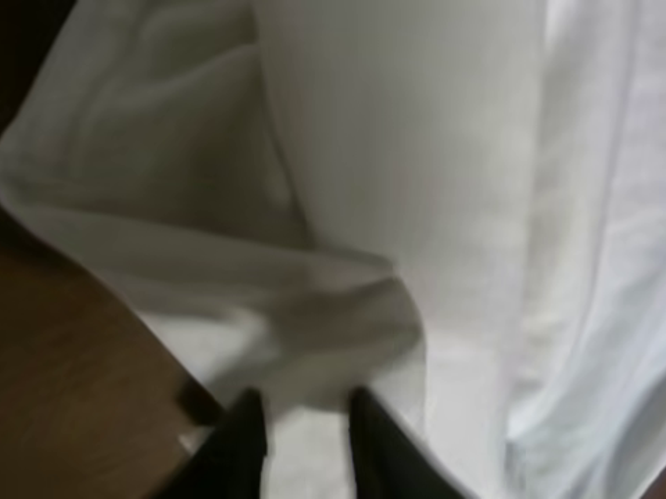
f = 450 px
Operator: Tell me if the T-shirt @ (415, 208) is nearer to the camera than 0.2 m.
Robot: Yep
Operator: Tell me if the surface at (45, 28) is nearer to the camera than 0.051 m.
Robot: Nope
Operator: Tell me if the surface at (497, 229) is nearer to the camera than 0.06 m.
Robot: Nope
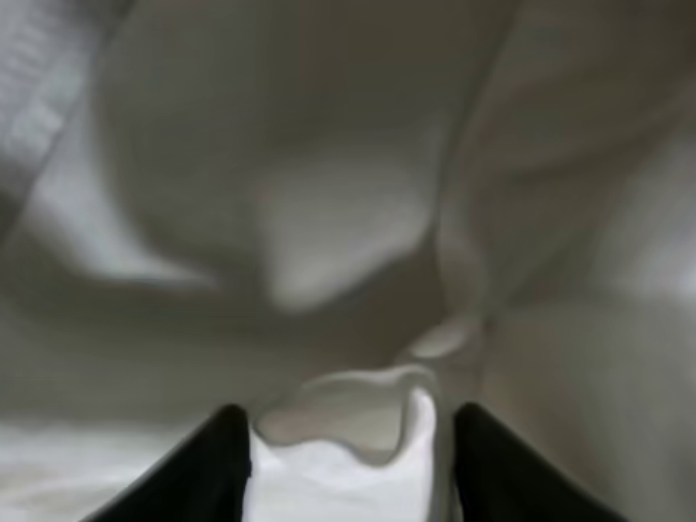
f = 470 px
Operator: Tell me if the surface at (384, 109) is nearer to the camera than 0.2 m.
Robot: Yep
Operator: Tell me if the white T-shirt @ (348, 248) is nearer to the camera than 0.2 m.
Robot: Yep
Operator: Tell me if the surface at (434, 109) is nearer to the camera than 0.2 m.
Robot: Yep
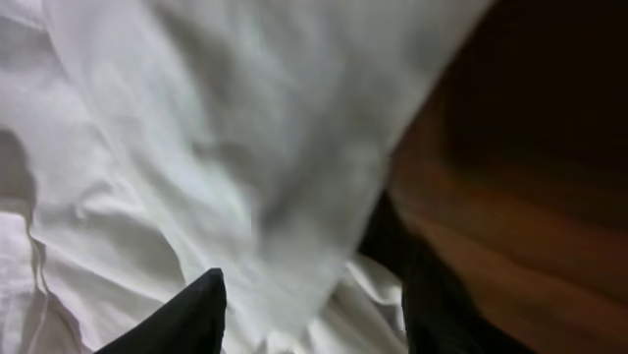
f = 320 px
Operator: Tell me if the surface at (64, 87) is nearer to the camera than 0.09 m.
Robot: Nope
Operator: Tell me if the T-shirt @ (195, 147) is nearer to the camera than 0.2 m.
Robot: Yep
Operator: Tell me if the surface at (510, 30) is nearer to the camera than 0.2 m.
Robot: Yep
